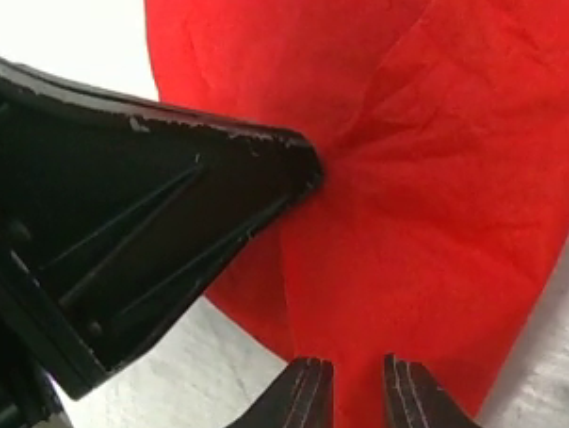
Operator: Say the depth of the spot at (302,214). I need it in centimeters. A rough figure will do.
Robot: Somewhere near 21 cm.
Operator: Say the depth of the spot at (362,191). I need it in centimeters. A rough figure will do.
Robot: Somewhere near 19 cm.
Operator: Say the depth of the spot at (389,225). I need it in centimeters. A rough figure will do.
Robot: Somewhere near 19 cm.
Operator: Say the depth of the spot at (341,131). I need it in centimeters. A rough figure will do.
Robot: Somewhere near 20 cm.
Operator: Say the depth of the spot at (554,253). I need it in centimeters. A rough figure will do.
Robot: Somewhere near 15 cm.
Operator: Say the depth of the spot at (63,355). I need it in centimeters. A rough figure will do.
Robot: Somewhere near 16 cm.
